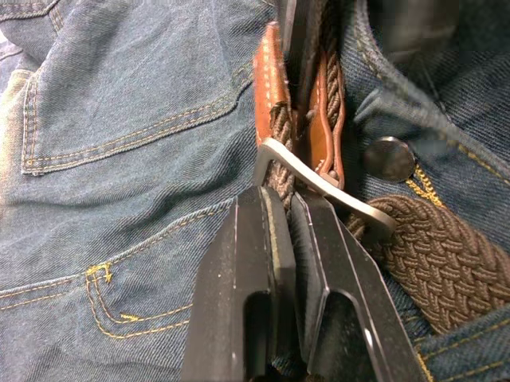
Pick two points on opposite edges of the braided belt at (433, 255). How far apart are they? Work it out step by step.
Actual size ≈ 2.4 cm
Edge pixels: (399, 283), (469, 227)
Apparent size = √((469 − 399)² + (283 − 227)²) = 90 px
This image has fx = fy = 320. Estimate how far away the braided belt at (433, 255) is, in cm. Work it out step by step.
Distance from the camera = focal length × actual size / apparent size = 320 × 2.4 / 90 = 8.5 cm
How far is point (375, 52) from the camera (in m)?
0.09
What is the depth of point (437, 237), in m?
0.08
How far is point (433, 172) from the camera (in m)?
0.09
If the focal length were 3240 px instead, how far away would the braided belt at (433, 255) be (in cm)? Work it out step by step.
Distance from the camera = focal length × actual size / apparent size = 3240 × 2.4 / 90 = 86.4 cm
